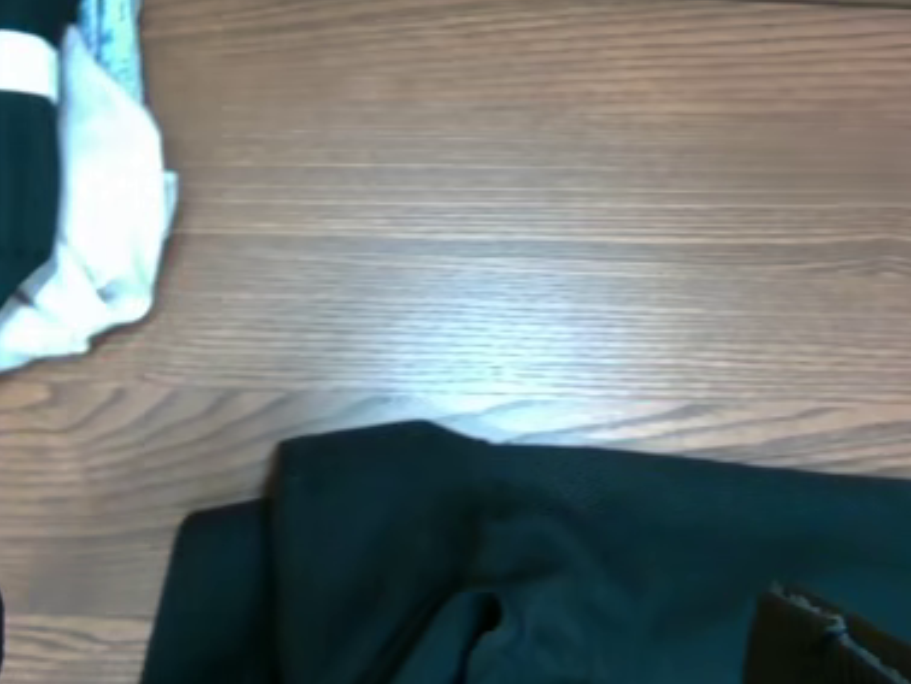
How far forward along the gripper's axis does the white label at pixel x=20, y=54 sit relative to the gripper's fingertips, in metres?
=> Looks like 0.299 metres.
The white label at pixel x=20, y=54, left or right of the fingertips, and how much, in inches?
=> Maybe 6.4 inches to the left.
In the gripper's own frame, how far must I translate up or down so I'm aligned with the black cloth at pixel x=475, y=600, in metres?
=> Move 0.217 metres down.
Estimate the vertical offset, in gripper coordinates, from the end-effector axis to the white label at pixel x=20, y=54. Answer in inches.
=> Go 1.2 inches up.
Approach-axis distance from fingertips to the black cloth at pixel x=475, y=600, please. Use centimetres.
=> Looks like 21.9 centimetres.
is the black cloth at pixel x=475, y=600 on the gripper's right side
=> Yes.
